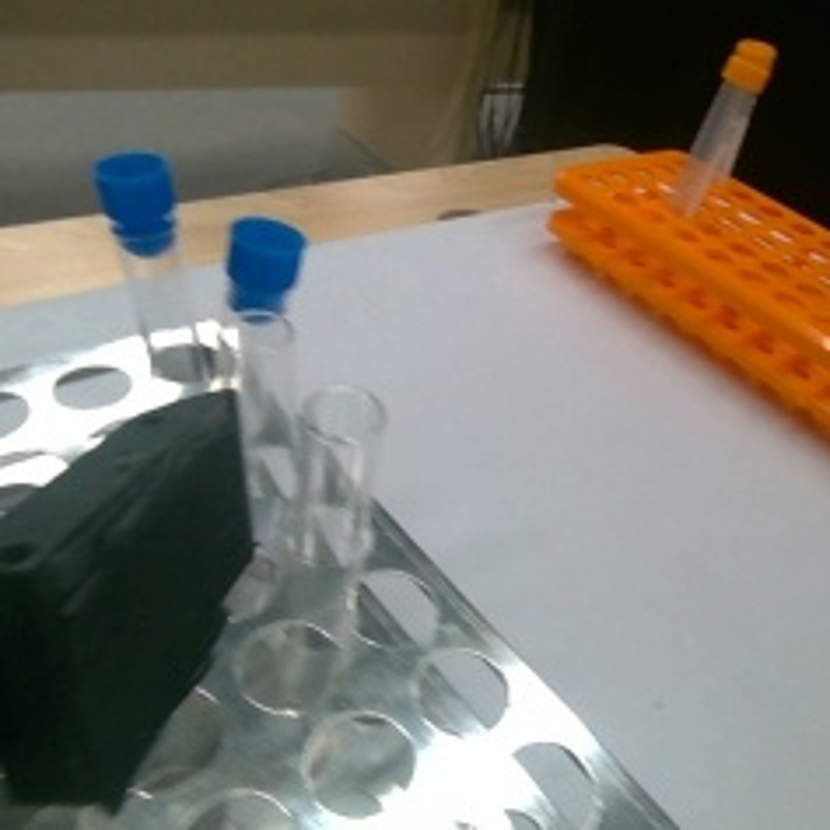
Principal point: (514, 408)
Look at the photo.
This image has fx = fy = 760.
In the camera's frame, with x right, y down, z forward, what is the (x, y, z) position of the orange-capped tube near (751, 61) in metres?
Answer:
(0.122, -0.179, 0.390)
